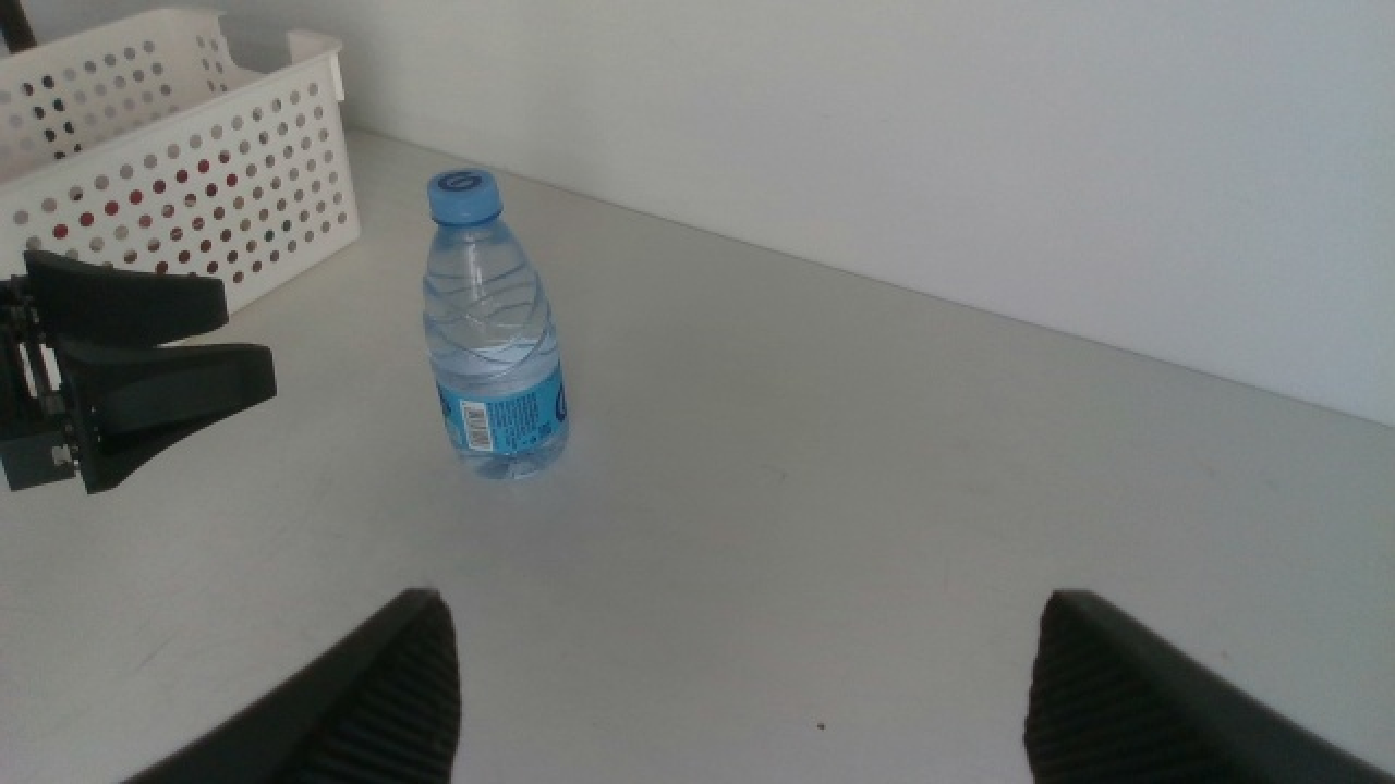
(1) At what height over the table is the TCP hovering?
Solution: About 26.7 cm.
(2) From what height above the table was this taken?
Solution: About 36.5 cm.
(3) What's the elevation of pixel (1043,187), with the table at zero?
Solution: About 10.0 cm.
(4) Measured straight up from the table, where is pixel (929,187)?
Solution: About 8.3 cm.
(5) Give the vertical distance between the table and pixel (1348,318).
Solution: About 6.0 cm.
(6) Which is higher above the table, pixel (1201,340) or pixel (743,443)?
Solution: Pixel (1201,340).
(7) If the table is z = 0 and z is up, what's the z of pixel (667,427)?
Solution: About 0.0 cm.
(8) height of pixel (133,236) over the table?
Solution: About 9.0 cm.
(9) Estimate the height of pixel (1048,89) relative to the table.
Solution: About 16.0 cm.
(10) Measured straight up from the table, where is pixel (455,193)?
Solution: About 16.7 cm.
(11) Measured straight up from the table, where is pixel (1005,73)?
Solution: About 16.5 cm.
